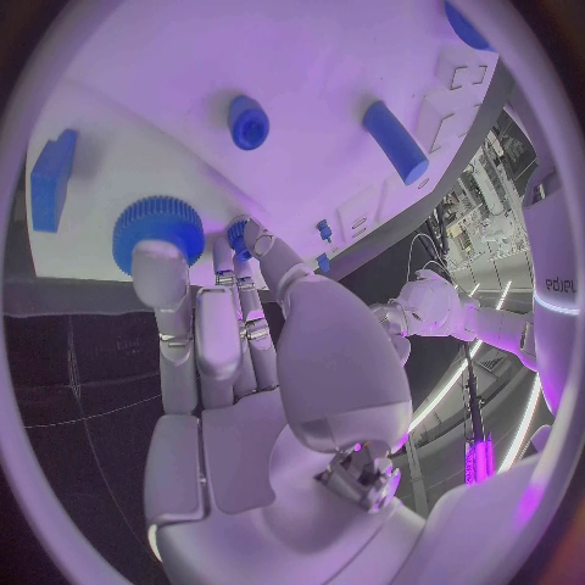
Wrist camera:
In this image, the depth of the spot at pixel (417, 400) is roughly 948 millimetres.
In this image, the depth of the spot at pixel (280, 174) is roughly 86 millimetres.
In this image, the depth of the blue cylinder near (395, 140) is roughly 58 millimetres.
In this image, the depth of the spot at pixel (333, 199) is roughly 151 millimetres.
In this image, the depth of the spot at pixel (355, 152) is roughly 89 millimetres.
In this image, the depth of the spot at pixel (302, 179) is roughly 97 millimetres.
